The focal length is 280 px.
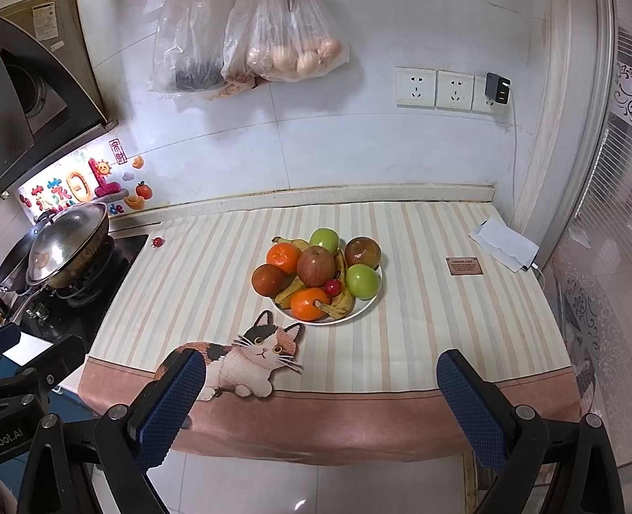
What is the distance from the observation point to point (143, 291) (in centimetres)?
59.2

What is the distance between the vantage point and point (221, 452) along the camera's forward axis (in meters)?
0.405

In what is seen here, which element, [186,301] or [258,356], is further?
[186,301]

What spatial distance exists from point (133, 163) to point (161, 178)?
0.338 ft

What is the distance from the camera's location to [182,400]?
0.086 m

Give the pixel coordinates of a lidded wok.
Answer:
(70, 243)

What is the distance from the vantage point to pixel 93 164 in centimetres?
64.7

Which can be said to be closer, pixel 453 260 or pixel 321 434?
pixel 321 434

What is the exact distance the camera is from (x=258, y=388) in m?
0.407

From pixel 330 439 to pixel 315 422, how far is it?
1.39 inches

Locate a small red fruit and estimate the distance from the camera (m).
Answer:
(332, 287), 0.462 m

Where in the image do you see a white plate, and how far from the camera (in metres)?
(356, 307), 0.478 metres

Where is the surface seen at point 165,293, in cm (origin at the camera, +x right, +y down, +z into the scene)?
(-34.2, 7.9, 57.7)

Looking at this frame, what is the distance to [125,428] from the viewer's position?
60mm

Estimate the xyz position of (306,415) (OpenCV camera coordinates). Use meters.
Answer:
(-0.014, 0.229, 0.368)

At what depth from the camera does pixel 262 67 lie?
428 mm

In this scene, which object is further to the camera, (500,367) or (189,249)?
(189,249)

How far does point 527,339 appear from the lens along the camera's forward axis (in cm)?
39.2

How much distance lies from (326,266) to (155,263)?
1.563 feet

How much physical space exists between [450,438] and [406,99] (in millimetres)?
640
